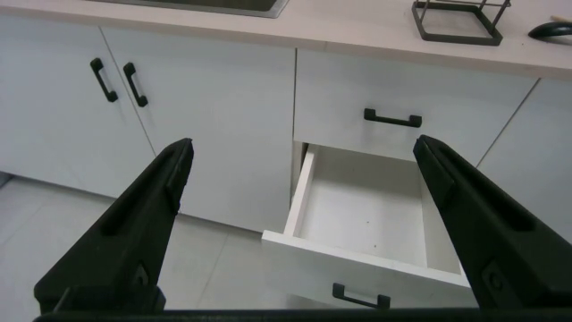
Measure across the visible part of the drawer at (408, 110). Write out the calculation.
Physical span ~ 36.9 cm
Edge pixels: (296, 97), (506, 123)
Apparent span = sqrt((506 - 296)**2 + (123 - 97)**2) = 212 px
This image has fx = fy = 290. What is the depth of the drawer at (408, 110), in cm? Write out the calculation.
Depth = focal length * physical span / apparent span = 290 * 36.9 / 212 = 50.5 cm
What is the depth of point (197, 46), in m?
0.525
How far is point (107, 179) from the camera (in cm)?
93.8
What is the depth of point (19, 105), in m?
0.782
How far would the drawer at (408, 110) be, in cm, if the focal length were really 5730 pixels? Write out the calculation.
Depth = focal length * physical span / apparent span = 5730 * 36.9 / 212 = 997.3 cm
